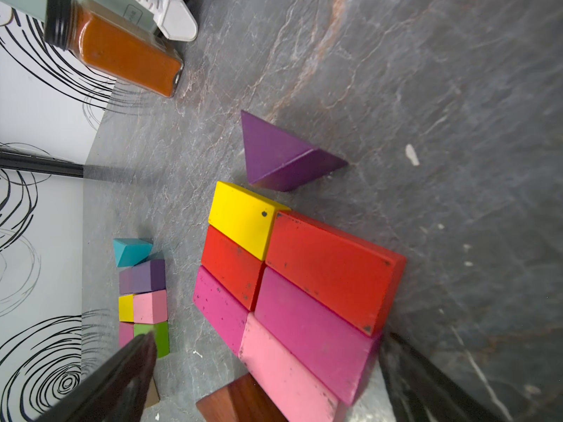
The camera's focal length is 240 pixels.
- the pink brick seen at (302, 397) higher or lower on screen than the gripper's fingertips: Lower.
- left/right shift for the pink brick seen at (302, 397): 1.5 centimetres right.
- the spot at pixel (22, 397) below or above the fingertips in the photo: Below.
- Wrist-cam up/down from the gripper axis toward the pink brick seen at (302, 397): Down.
